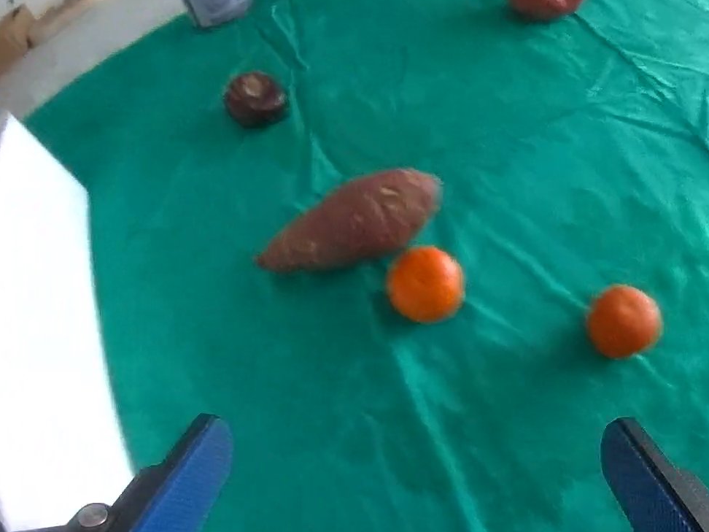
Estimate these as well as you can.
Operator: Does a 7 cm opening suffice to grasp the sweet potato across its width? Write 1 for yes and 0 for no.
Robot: 1
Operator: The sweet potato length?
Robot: ~9.1 cm.
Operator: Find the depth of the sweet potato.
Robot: ~20.5 cm.
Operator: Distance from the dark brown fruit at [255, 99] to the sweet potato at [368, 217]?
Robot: ~13.7 cm.
